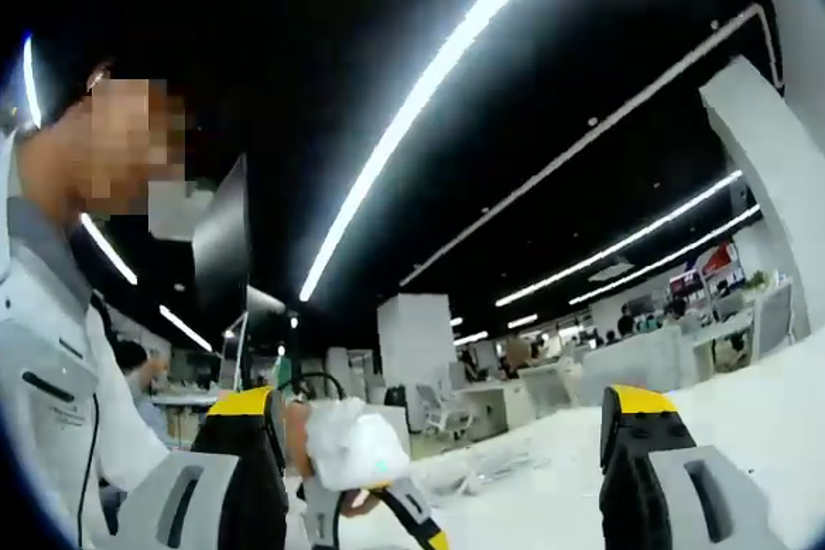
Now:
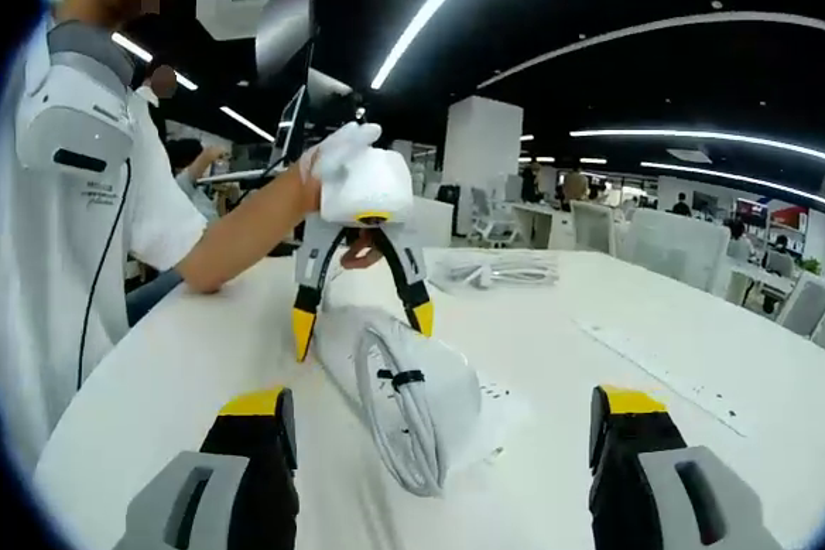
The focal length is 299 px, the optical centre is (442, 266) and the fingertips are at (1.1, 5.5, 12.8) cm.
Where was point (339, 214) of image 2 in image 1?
[344, 486]
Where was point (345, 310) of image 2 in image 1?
out of view
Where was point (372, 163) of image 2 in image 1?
[363, 435]
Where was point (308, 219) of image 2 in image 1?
[307, 485]
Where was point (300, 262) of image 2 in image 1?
[309, 523]
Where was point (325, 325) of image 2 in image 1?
out of view
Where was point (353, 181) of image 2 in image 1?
[354, 460]
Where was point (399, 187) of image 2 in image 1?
[394, 454]
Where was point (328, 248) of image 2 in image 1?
[334, 510]
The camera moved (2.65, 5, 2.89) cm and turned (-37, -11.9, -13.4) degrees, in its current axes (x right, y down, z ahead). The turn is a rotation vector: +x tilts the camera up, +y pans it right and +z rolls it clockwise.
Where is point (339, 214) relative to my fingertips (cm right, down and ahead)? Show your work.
Match in image 1: (344, 486)
Lens distortion: too large to triangulate
Depth by eye ≈ 21.9 cm
Right of the camera ≈ -7.9 cm
Down from the camera ≈ -4.1 cm
From the fingertips = (right, down, depth) − fingertips = (-7.9, -4.1, 21.9) − (1.1, 5.5, 12.8) = (-9.0, -9.6, 9.1) cm
Would the fingertips close on that exact spot? no
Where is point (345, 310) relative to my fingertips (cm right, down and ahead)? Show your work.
Match in image 1: out of view, so can't triangulate
Depth by eye ≈ 30.2 cm
Right of the camera ≈ -10.3 cm
Down from the camera ≈ 4.6 cm
From the fingertips = (right, down, depth) − fingertips = (-10.3, 4.6, 30.2) − (1.1, 5.5, 12.8) = (-11.4, -0.9, 17.4) cm
Would the fingertips close on that exact spot? no
